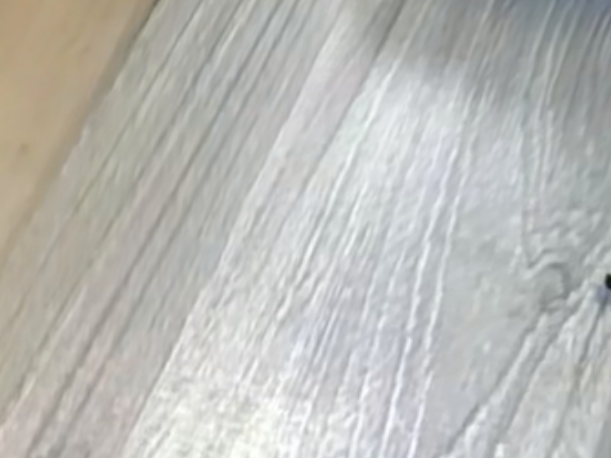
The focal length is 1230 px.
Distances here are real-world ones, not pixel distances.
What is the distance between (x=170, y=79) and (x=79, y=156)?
29 millimetres

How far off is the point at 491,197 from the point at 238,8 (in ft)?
0.24

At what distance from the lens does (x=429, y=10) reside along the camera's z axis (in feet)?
0.99

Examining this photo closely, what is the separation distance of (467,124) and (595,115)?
3.2 centimetres

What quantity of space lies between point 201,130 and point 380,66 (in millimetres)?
48

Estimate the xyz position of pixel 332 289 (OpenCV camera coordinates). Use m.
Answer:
(0.005, 0.012, 0.252)

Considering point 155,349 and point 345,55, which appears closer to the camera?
point 155,349

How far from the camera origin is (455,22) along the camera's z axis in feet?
0.99

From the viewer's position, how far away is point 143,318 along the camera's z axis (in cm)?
24.0

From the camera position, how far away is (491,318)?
0.843 ft

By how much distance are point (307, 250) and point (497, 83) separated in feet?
0.23

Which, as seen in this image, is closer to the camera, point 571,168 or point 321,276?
point 321,276

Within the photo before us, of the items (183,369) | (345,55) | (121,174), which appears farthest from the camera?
(345,55)

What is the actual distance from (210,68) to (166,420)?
0.09m

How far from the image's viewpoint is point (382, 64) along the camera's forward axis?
28.9 cm

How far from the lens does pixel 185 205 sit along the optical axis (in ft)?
0.84

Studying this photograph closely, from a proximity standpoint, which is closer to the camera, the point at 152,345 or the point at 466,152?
the point at 152,345

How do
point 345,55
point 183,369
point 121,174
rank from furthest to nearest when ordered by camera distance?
point 345,55 → point 121,174 → point 183,369

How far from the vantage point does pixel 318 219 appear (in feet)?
0.86

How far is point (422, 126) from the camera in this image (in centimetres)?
28.2

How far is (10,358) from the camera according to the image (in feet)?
0.76

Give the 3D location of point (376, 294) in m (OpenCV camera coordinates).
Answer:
(0.014, 0.013, 0.254)

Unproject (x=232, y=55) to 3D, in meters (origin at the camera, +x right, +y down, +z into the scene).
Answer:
(-0.017, -0.040, 0.283)
